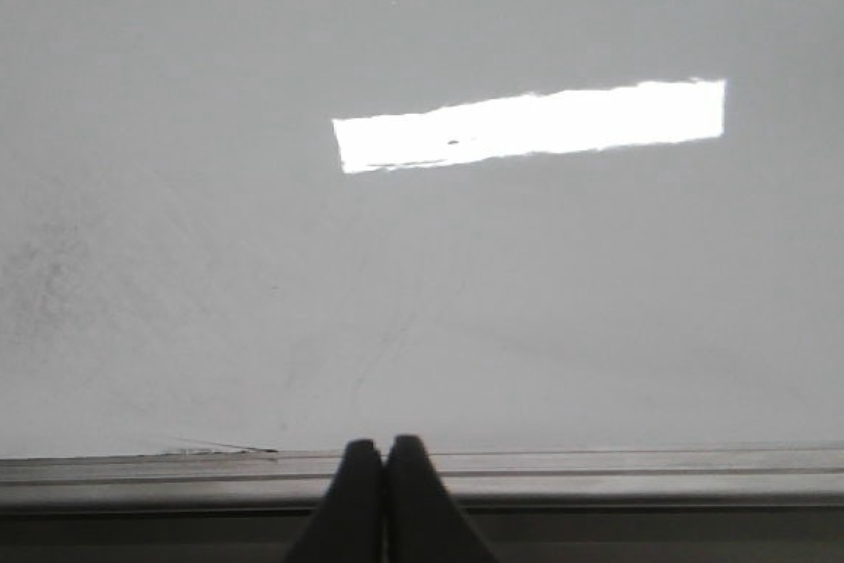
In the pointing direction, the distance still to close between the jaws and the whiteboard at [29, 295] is 8.2 inches.
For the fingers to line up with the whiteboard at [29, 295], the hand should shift 6.2 inches to the left.
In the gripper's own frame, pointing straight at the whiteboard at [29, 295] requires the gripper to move down.
